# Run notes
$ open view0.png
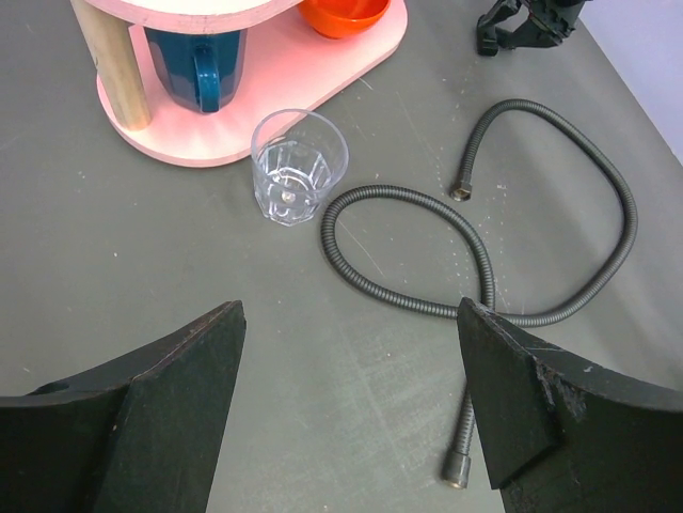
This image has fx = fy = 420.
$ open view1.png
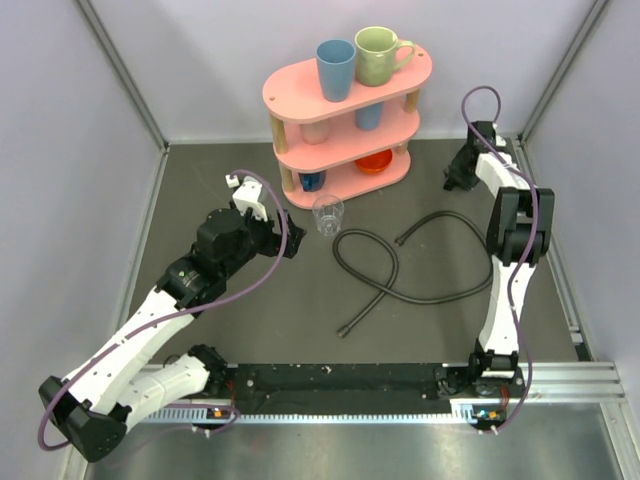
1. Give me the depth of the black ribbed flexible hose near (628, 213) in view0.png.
54.3 centimeters
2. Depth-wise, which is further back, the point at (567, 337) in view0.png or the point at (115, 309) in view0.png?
the point at (567, 337) in view0.png
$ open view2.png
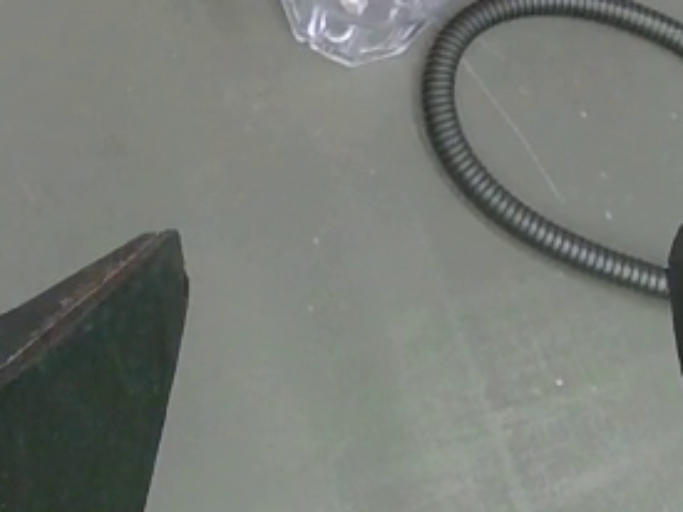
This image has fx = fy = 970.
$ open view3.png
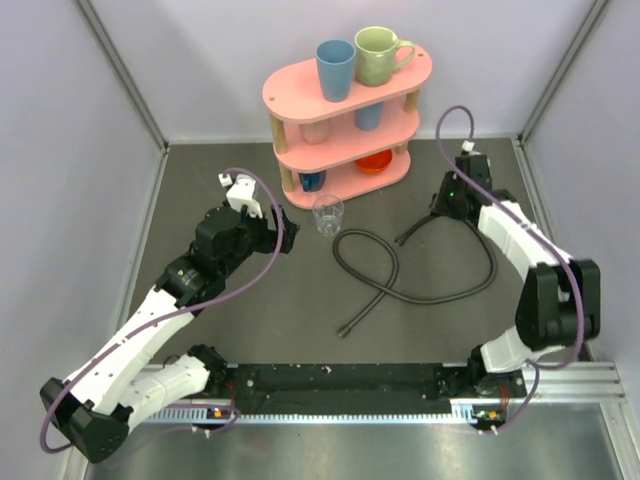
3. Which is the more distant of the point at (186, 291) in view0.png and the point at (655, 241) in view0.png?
the point at (655, 241) in view0.png
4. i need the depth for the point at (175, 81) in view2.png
40.7 centimeters
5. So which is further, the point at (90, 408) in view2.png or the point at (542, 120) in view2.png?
the point at (542, 120) in view2.png
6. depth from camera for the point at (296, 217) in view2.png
40.5 centimeters
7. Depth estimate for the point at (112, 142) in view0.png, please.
40.8 centimeters
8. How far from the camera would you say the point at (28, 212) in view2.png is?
38.6 centimeters
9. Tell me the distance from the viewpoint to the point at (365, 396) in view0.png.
38.8 centimeters
